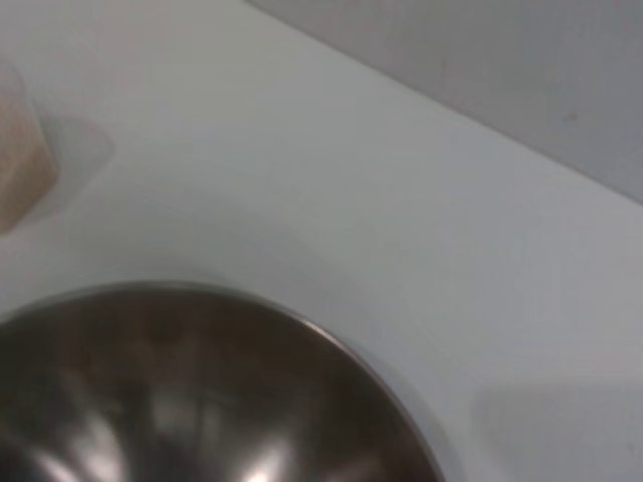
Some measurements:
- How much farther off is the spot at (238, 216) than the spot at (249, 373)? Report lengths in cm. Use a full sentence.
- How much farther the spot at (238, 216) is than the spot at (249, 373) from the camera: 6.7 cm.
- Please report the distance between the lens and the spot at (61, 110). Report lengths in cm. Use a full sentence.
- Measured from the camera, the spot at (61, 110) is 39.7 cm away.
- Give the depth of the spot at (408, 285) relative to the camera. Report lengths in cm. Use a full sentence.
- From where the picture was taken, the spot at (408, 285) is about 36.2 cm away.
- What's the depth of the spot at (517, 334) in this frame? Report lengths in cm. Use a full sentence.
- From the lens, the spot at (517, 334) is about 35.3 cm away.
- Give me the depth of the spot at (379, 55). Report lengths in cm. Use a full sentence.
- The picture puts the spot at (379, 55) at a depth of 43.9 cm.
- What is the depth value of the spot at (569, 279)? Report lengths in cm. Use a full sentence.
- Along the camera's viewing axis, the spot at (569, 279) is 37.8 cm out.
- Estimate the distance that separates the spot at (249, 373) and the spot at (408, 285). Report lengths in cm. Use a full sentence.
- From the spot at (249, 373) to the spot at (408, 285) it is 11.1 cm.
